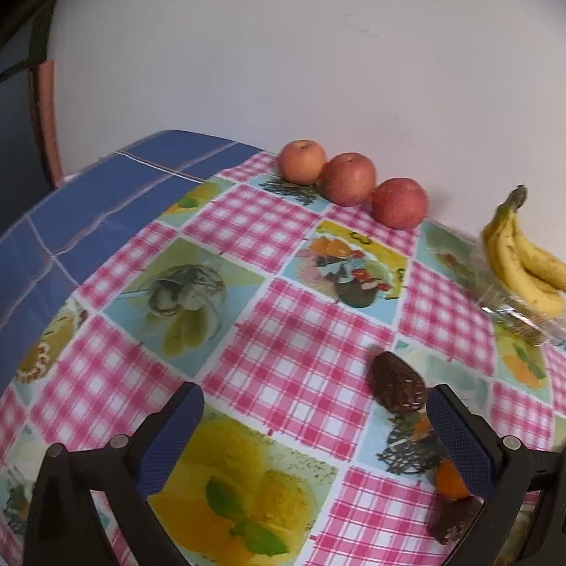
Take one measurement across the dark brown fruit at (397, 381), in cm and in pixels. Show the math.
Physical size ≈ 3.7 cm
Opposite edges: (378, 403), (411, 366)
Size in the image = √((411 − 378)² + (403 − 366)²) = 50 px
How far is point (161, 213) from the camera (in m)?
0.276
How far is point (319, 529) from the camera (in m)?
0.134
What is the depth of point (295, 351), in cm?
21.1
